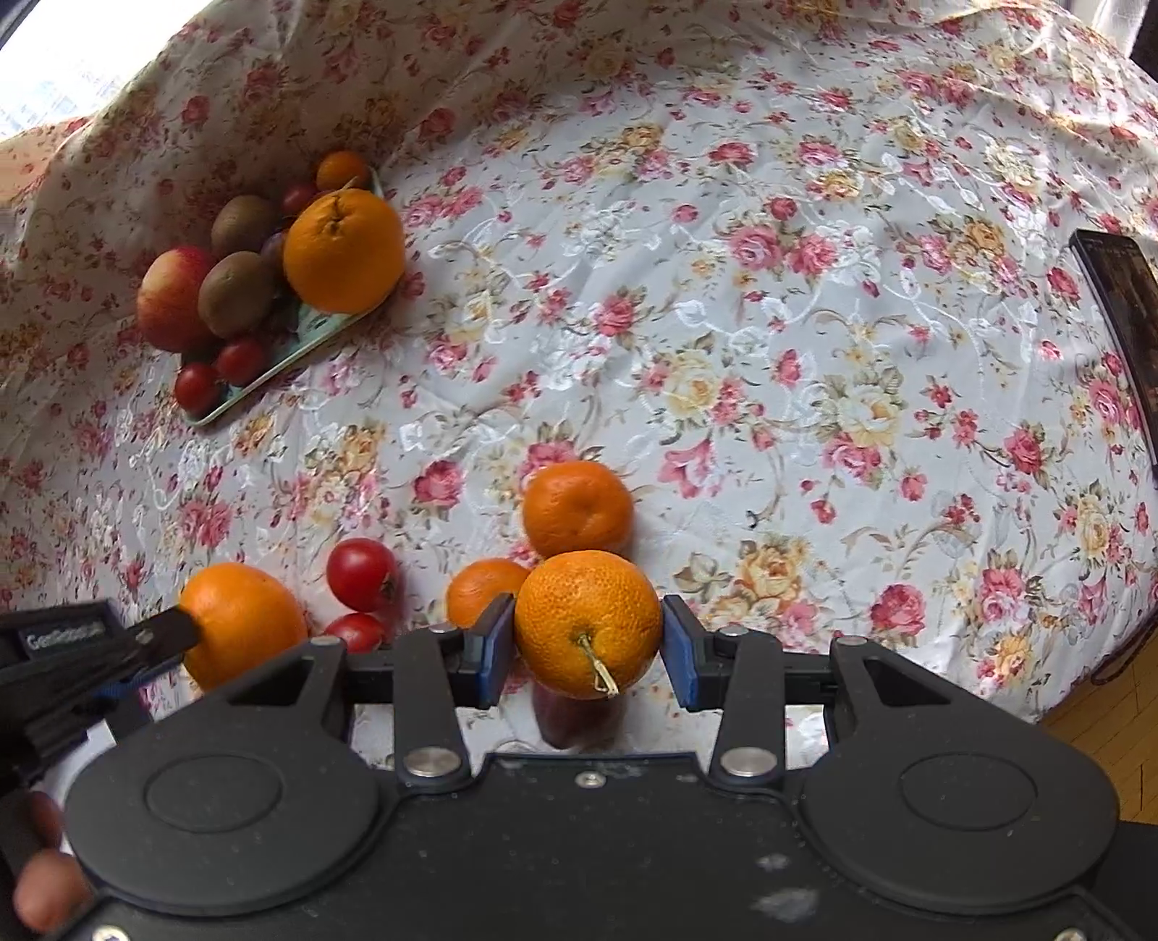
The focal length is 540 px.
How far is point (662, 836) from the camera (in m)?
0.046
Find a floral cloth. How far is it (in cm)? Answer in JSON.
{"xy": [750, 256], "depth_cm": 24.7}
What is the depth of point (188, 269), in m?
0.252
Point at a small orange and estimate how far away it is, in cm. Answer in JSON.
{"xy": [484, 580], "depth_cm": 19.8}
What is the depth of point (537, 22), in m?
0.255
